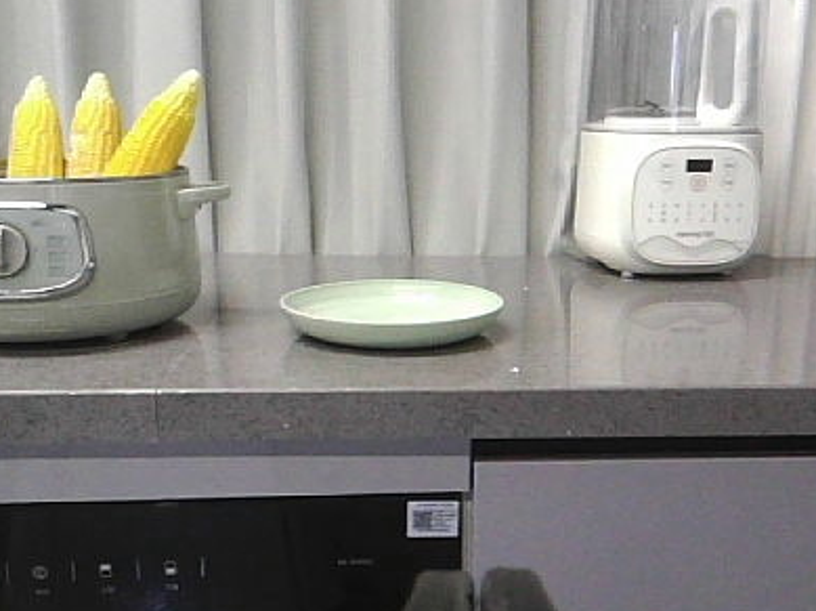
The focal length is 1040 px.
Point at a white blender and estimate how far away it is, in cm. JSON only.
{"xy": [670, 137], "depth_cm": 115.2}
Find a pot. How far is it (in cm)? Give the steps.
Location: (3, 261)
Edges: (40, 341), (42, 179)
Span in the image = √((42 - 40)² + (341 - 179)²) = 162 px
Physical span ≈ 12.4 cm
Depth = focal length · physical span / span in the image = 1040 · 12.4 / 162 = 79.6 cm
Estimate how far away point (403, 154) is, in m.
1.315
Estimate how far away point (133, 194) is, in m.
0.830
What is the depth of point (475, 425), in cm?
76.4
